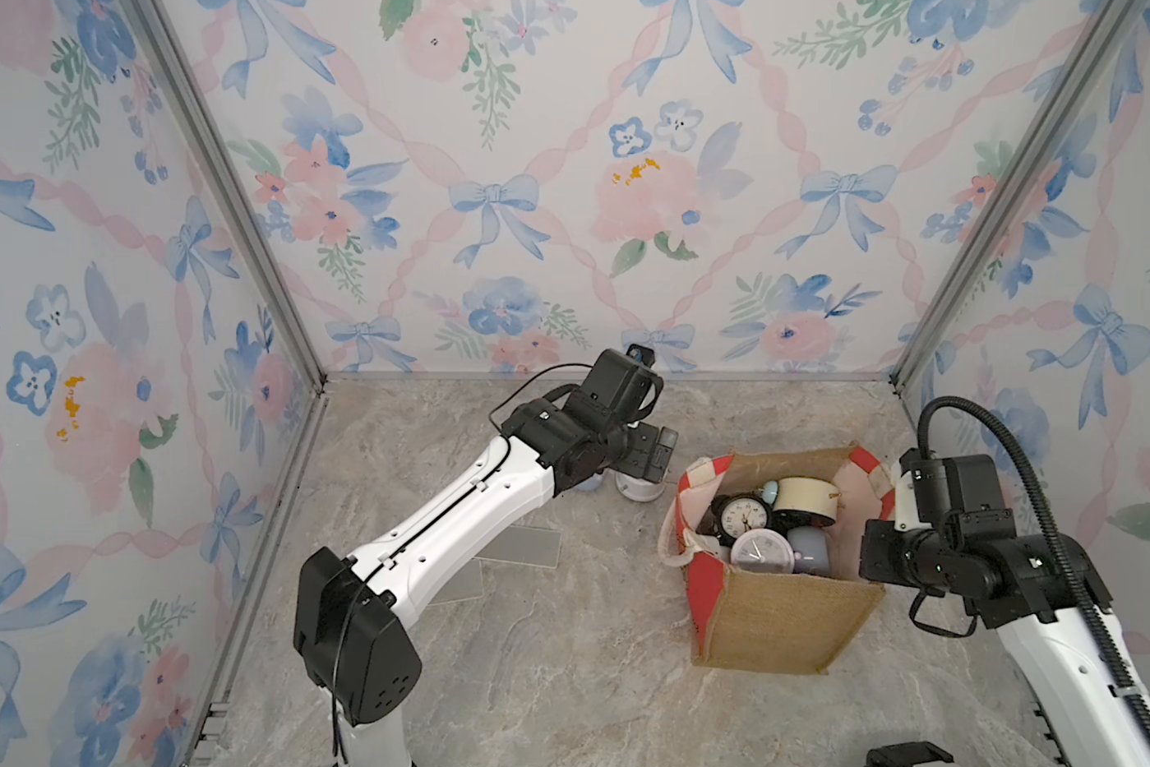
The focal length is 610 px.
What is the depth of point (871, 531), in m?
0.655
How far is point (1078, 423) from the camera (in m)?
0.839
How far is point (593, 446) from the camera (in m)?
0.578
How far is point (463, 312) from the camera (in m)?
1.160
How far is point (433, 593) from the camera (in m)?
0.498
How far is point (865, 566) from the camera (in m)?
0.651
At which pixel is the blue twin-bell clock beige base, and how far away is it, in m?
(798, 494), 0.858 m
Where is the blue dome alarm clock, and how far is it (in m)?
(813, 545), 0.862 m
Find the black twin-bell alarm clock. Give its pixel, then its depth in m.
(732, 515), 0.925 m
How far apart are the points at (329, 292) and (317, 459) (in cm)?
30.5
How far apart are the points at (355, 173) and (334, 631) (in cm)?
74.2
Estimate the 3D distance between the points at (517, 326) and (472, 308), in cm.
9.3
